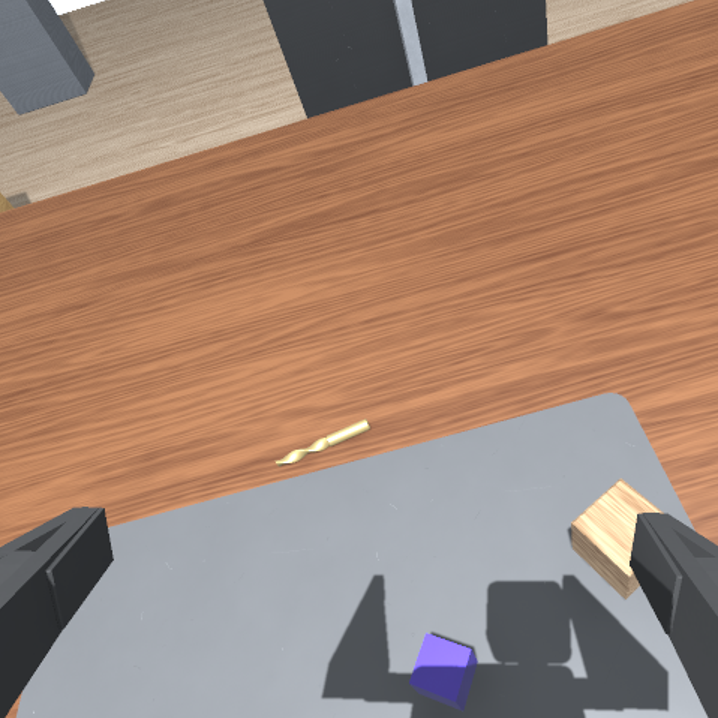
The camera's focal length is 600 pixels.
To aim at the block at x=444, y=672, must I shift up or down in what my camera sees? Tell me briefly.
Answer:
Down, in its own frame.
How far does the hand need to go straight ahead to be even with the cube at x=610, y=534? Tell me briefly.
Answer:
203 mm along the approach axis.
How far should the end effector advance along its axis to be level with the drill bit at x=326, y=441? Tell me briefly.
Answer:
Still 344 mm.
